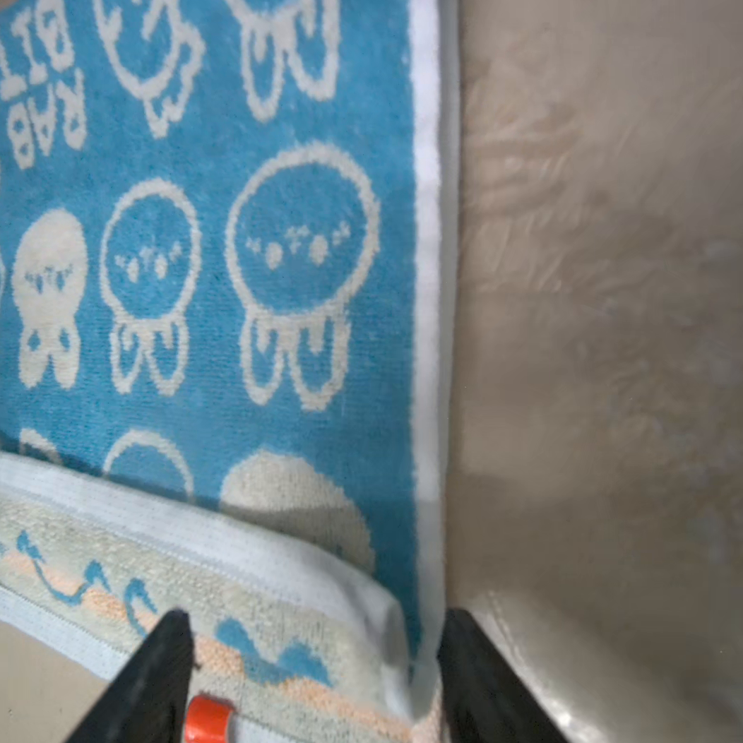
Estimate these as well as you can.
Question: Hit the orange tag near column 208, row 715 from its right side, as seen in the image: would it move toward the picture's middle?
Answer: no

Question: Suppose the image is mirrored across its horizontal midline. Is the orange tag near column 208, row 715 then right or left of centre?
Answer: left

